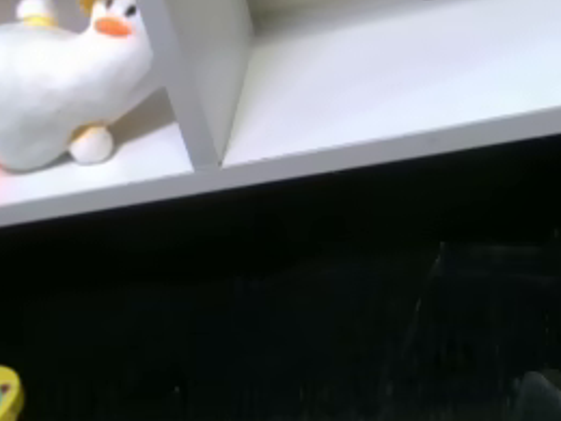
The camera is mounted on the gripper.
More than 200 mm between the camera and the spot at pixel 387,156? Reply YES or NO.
YES
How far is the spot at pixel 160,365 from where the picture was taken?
355 mm
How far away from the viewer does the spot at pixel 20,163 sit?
349 mm
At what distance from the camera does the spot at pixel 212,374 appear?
343 mm
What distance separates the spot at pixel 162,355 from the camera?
362 mm
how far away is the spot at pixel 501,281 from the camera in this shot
352 mm
